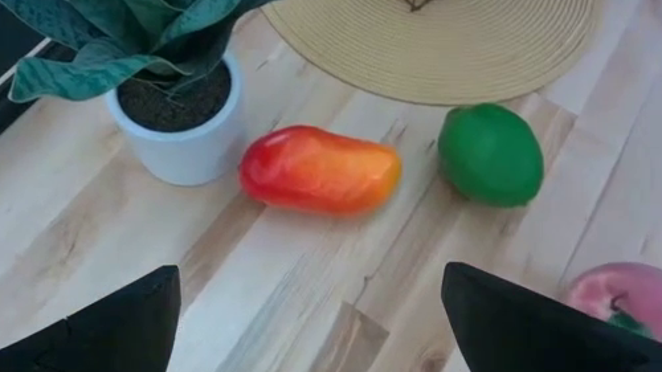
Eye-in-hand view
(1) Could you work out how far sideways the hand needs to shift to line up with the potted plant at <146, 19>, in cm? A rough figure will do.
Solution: left: 8 centimeters
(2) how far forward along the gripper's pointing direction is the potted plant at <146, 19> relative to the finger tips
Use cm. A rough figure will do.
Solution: approximately 15 centimeters
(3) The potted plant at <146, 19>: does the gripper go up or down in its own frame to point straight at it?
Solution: up
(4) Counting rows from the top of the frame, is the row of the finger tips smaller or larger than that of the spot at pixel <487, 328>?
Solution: smaller
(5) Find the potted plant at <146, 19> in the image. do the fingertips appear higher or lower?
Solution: lower
